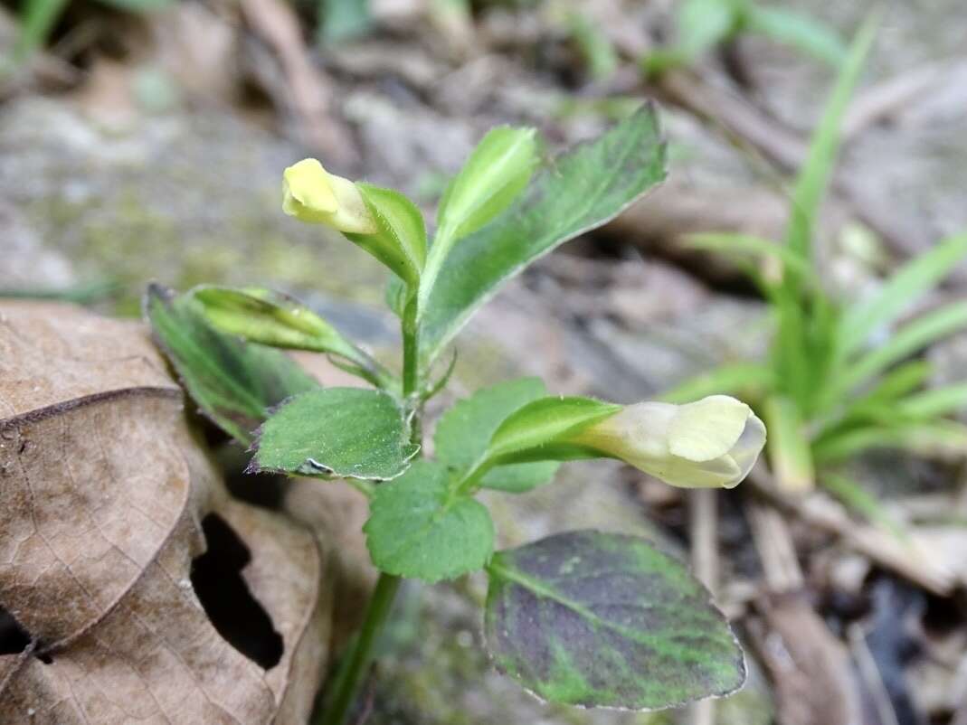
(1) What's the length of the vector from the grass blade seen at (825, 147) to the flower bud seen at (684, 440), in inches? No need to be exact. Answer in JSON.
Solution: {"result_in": 7}
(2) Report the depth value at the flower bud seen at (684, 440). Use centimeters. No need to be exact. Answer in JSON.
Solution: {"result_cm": 10}
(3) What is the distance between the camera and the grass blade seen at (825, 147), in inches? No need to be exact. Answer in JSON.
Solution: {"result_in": 10}
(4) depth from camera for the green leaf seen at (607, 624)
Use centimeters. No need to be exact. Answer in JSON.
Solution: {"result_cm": 11}
